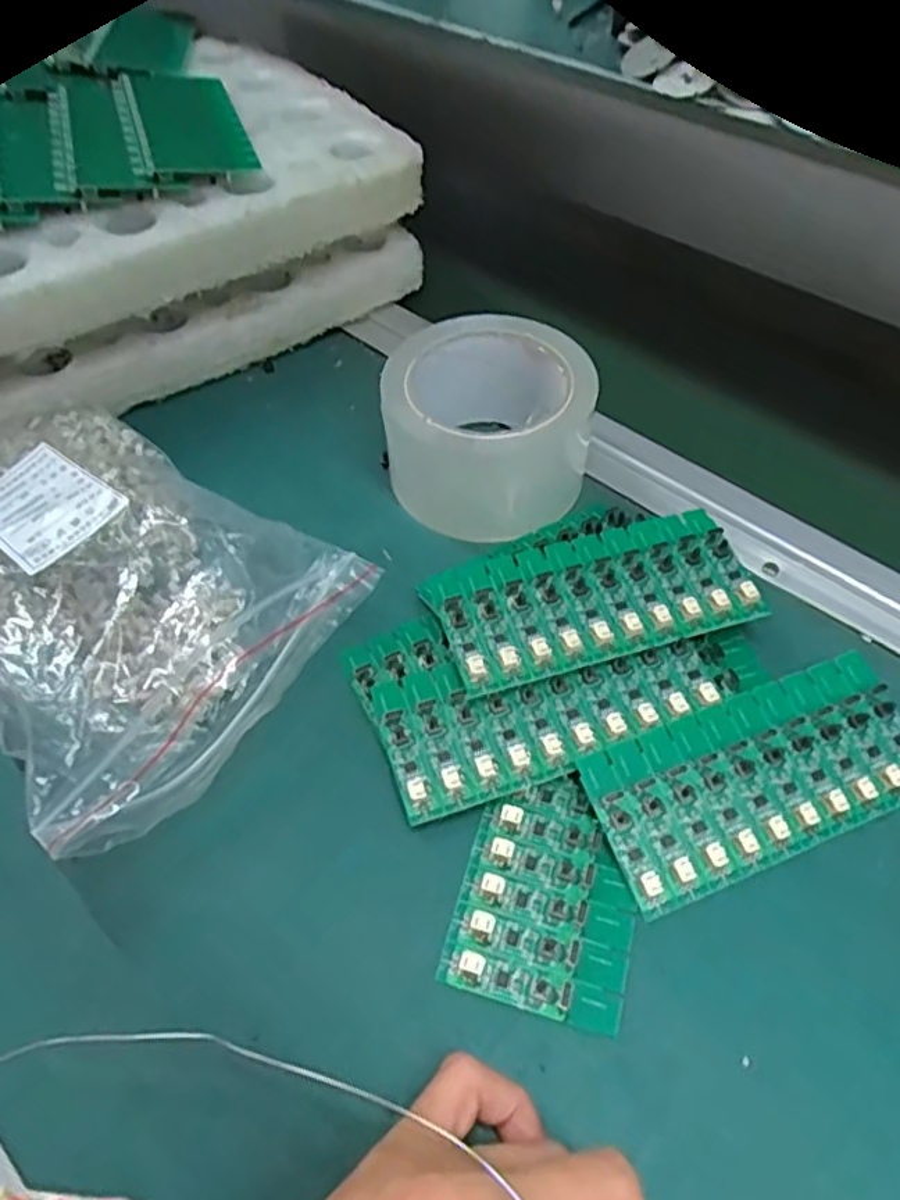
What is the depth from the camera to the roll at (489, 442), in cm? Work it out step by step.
Edge pixels: (489, 314), (489, 543)
Actual size across the view ≈ 11.9 cm
Size in the image = 543 − 314 = 229 px
Focal length ≈ 780 px
Depth = focal length × actual size ÷ size in the image = 780 × 11.9 ÷ 229 = 40.5 cm
